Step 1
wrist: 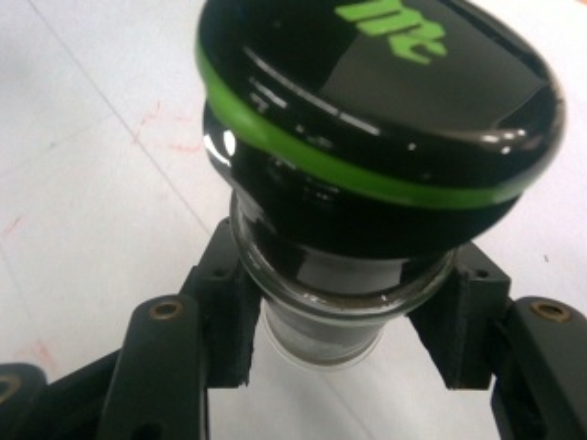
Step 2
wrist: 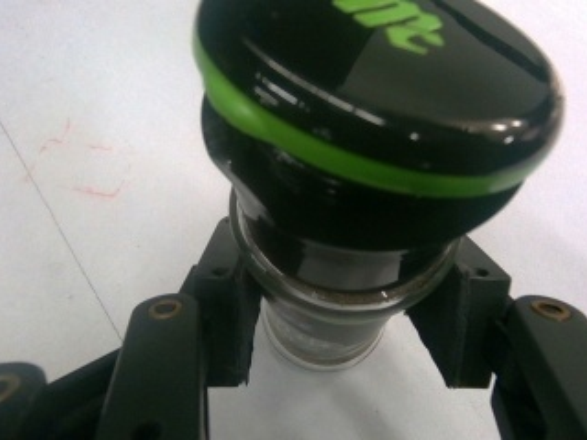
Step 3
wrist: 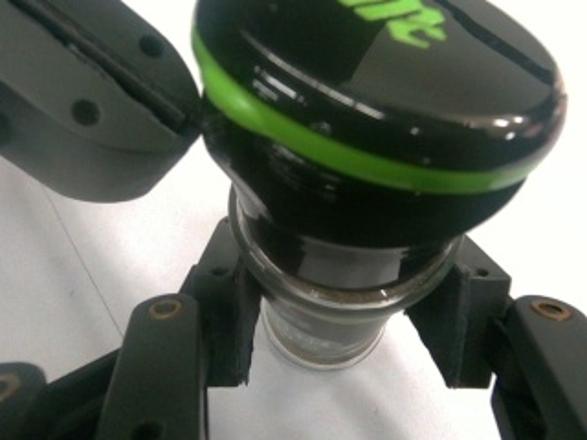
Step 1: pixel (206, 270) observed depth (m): 0.077
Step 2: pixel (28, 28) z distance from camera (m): 0.213
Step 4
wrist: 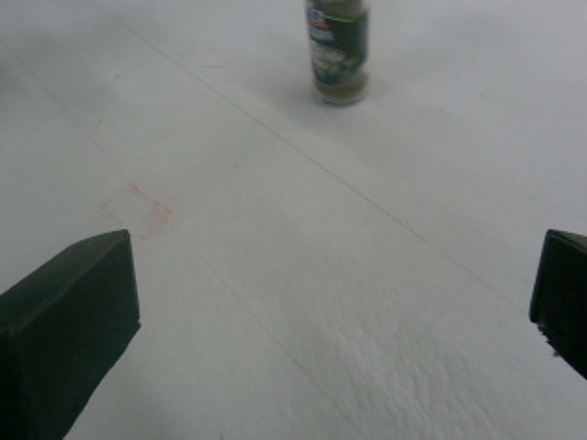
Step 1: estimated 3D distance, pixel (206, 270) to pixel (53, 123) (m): 0.232
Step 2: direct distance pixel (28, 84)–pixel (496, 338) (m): 0.222
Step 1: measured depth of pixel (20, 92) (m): 0.268
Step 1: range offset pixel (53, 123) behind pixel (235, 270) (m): 0.175
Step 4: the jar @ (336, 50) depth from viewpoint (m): 0.239
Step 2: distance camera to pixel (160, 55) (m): 0.202
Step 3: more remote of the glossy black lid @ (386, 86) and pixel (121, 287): pixel (121, 287)
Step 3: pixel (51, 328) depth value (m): 0.137
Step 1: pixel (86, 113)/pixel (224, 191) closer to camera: pixel (224, 191)
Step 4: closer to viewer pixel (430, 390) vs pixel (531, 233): pixel (430, 390)
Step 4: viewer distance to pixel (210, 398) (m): 0.181
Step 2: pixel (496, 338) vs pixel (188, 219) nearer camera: pixel (496, 338)
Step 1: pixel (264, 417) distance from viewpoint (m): 0.161
